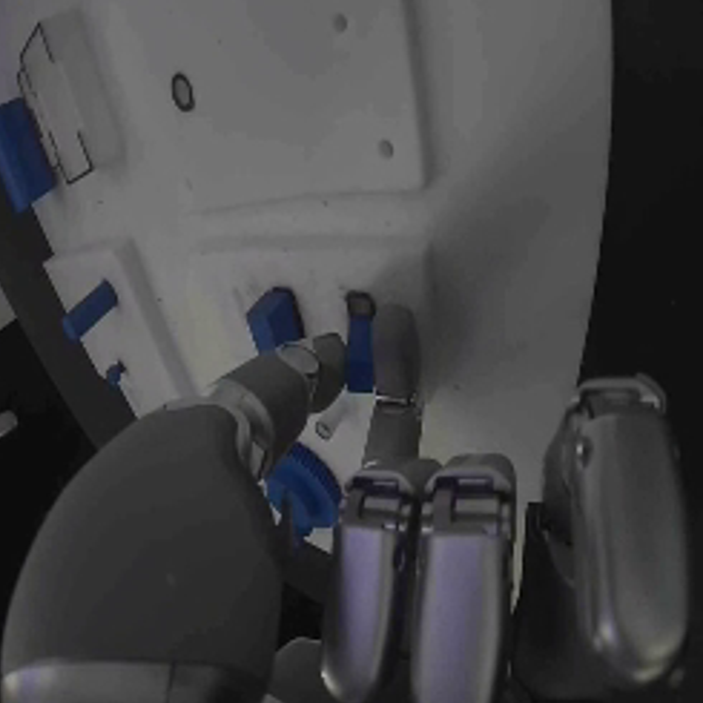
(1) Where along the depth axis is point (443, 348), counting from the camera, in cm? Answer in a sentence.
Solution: Seen from the camera, point (443, 348) lies at a depth of 14.3 cm.
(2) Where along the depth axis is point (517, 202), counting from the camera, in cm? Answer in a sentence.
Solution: Seen from the camera, point (517, 202) lies at a depth of 10.4 cm.
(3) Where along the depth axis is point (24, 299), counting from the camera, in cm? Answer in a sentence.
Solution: Seen from the camera, point (24, 299) lies at a depth of 43.5 cm.
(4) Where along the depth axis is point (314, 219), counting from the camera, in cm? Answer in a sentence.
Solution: Seen from the camera, point (314, 219) lies at a depth of 14.3 cm.
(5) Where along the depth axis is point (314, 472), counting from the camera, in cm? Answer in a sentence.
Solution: Seen from the camera, point (314, 472) lies at a depth of 22.2 cm.
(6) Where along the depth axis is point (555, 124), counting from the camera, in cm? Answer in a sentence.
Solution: Seen from the camera, point (555, 124) lies at a depth of 8.9 cm.
